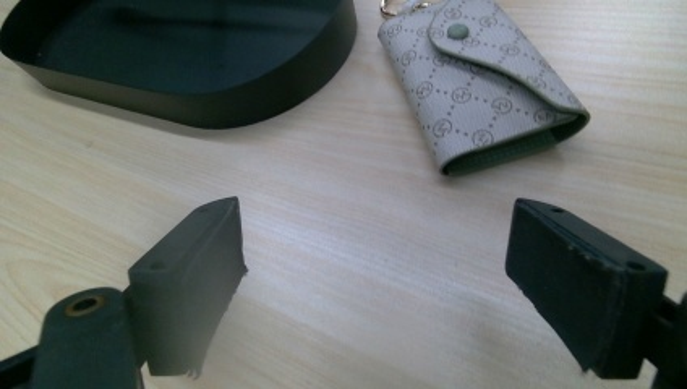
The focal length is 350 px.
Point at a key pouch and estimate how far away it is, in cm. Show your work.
Location: (478, 86)
Edge pixels: (411, 105), (535, 49)
Size in pixels = sqrt((535 - 411)^2 + (105 - 49)^2) = 136 px
Actual size ≈ 6.0 cm
Depth = focal length * actual size / size in pixels = 350 * 6.0 / 136 = 15.4 cm
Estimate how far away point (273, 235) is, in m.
0.167
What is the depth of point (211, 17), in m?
0.268
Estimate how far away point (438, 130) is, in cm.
15.5
